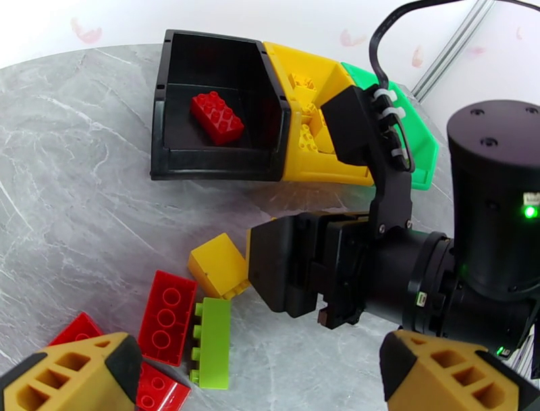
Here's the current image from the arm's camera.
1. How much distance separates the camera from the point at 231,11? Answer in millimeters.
363mm
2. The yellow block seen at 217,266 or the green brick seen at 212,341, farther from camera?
the yellow block
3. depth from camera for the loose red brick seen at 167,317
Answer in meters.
0.181m
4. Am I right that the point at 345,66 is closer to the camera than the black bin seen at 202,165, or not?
no
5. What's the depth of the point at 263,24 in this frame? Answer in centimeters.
40.3cm
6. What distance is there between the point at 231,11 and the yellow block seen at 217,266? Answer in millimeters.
394mm
